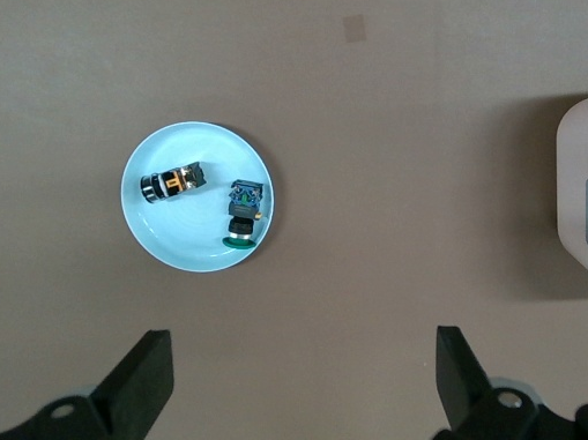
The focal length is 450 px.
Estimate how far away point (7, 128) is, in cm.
54.6
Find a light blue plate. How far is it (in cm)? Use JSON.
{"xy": [181, 229], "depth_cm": 55.6}
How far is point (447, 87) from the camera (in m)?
0.525
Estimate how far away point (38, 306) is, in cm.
58.1
